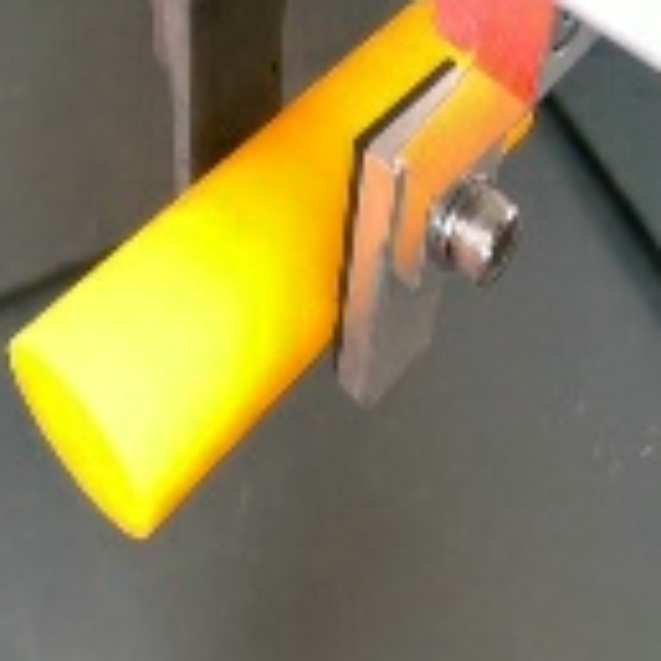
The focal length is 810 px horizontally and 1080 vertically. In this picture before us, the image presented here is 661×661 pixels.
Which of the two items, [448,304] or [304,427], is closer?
[304,427]

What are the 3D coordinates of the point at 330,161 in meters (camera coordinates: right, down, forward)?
(0.000, -0.023, 0.152)

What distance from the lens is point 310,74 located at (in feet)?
1.04

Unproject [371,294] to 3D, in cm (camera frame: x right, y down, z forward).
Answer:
(0.6, -0.4, 13.2)

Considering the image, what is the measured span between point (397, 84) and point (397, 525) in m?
0.13

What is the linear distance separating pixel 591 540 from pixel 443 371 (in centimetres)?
6.6

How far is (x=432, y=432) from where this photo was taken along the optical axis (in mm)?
281

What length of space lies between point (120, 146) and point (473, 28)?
20.2cm

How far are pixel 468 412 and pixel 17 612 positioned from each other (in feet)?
0.52

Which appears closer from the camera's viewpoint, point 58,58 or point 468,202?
point 468,202

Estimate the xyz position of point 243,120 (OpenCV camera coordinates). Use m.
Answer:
(-0.018, -0.031, 0.163)

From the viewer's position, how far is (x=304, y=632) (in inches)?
9.59

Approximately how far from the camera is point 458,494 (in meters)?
0.27

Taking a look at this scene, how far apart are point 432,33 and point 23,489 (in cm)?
17.0

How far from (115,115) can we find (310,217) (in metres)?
0.17

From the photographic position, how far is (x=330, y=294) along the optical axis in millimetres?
148

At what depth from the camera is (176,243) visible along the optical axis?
0.14 m

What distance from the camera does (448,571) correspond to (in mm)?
258

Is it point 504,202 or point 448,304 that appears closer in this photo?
point 504,202

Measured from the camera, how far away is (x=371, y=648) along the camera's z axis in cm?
24.3

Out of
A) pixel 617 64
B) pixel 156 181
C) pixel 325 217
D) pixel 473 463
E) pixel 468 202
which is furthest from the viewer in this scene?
pixel 617 64

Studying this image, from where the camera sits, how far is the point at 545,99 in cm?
36.2

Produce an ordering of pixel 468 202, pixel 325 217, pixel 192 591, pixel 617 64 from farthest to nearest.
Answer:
pixel 617 64 > pixel 192 591 > pixel 325 217 > pixel 468 202
